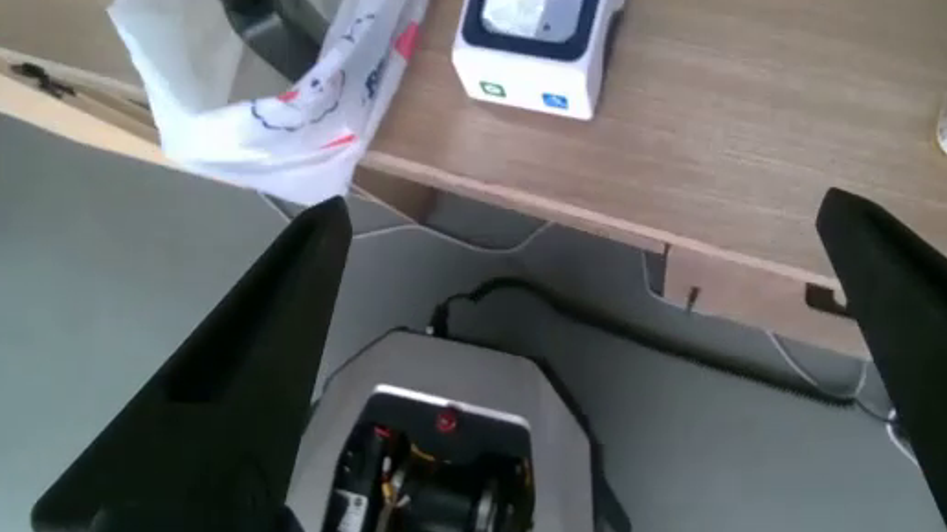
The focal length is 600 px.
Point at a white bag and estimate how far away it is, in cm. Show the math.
Position in the image: (272, 136)
Opposite edges: (133, 59), (408, 59)
Span in pixels = 408 - 133 = 275 px
Actual span ≈ 18.2 cm
Depth = focal length × actual span / span in pixels = 600 × 18.2 / 275 = 39.7 cm
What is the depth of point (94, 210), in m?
1.388
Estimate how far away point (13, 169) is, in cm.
146.2
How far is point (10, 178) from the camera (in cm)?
145.5
